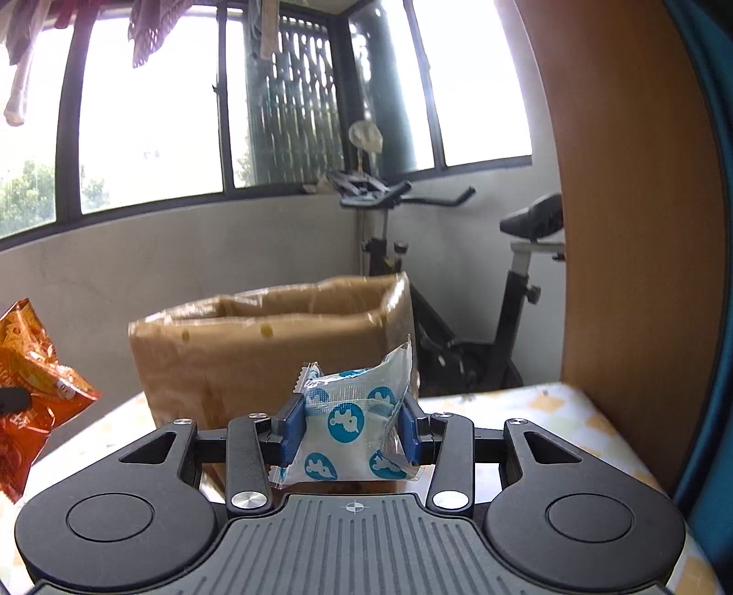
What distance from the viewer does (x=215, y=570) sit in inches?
1.53

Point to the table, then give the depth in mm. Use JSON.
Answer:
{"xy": [550, 412], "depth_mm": 460}

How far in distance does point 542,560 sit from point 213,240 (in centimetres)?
138.3

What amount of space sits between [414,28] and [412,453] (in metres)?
1.932

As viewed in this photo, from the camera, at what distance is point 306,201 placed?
1.503 m

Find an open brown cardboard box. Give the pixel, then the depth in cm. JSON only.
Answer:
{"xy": [275, 348], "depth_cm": 27.3}

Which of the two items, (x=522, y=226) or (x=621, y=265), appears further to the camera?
(x=522, y=226)

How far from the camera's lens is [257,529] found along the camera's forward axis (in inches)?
1.94

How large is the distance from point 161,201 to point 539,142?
1481 mm

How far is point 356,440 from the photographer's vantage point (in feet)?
0.378

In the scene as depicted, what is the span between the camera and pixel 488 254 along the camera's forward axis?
1.239 m

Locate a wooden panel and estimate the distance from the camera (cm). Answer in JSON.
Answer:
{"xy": [642, 229], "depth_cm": 39.5}

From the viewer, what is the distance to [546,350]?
44.08 inches

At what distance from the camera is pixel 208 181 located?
4.458ft

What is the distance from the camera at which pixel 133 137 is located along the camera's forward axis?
1.099 meters

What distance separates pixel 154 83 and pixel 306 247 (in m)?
1.104

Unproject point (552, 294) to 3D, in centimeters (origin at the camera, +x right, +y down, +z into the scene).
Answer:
(69.0, -8.9, 106.2)

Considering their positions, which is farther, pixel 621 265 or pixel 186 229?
pixel 186 229

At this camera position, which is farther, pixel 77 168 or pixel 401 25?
pixel 401 25

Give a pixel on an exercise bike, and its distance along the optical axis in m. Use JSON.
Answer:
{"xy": [518, 293], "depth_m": 0.923}

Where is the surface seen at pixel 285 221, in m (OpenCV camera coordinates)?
(-0.296, -0.425, 1.443)
